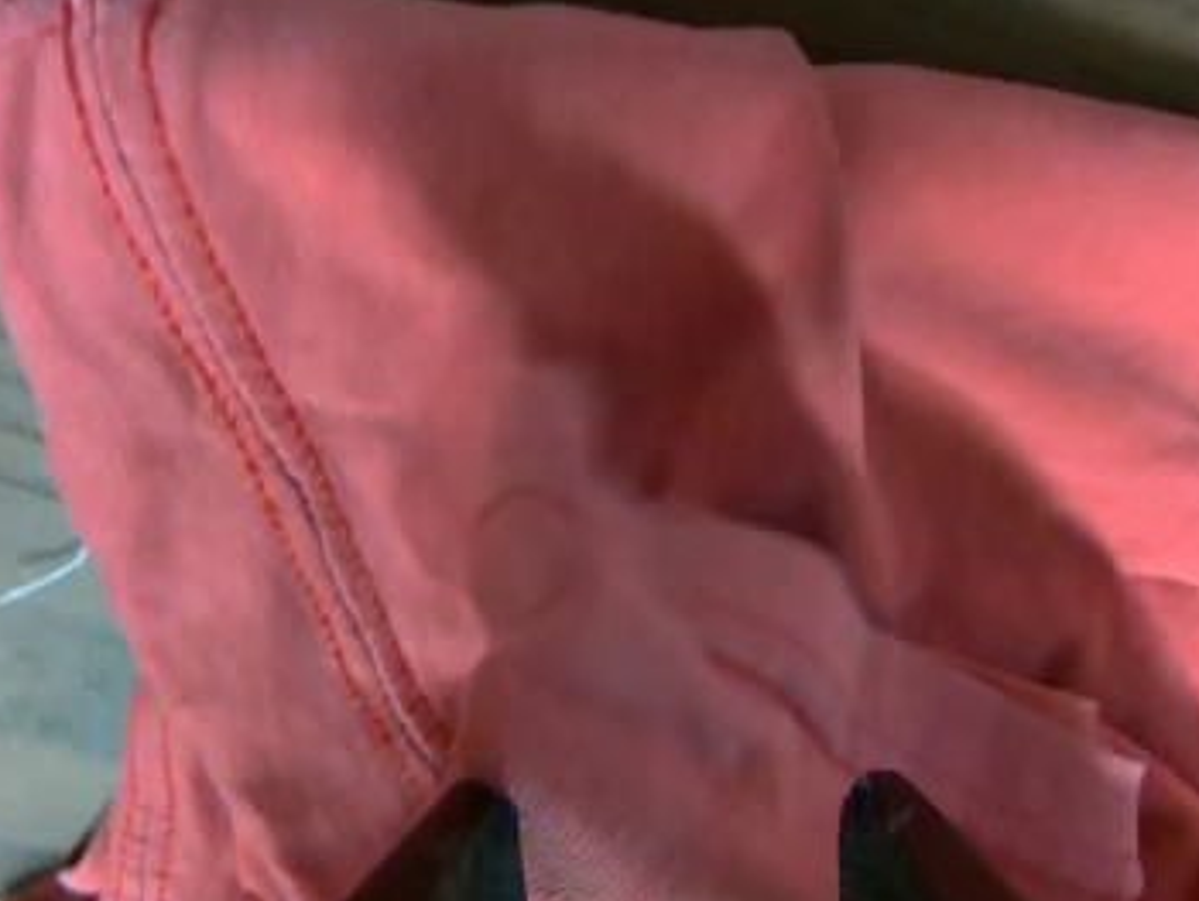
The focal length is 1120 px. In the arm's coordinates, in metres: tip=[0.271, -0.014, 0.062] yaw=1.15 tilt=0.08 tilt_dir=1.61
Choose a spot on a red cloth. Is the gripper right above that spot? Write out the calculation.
Red cloth: at (717, 423)
Going straight down, the gripper lands at: (662, 716)
Gap right in the picture ~ 0.008 m
Gap up in the picture ~ 0.018 m
Picture right, in the arm's axes = (cos(yaw), sin(yaw)) = (cos(1.15), sin(1.15)) = (0.408, 0.913)
Picture up, in the arm's axes = (-sin(yaw), cos(yaw)) = (-0.913, 0.408)
Move = gap right * picture right + gap up * picture up = 0.008 * (0.408, 0.913) + 0.018 * (-0.913, 0.408) = (-0.013, 0.015) m
New position = tip + move = (0.271, -0.014) + (-0.013, 0.015) = (0.258, 0.001) m
Length of the move = sqrt((-0.013)**2 + 0.015**2) = 0.01985 m
Lined up (within 0.02 m)? 0.01985 < 0.02, so yes
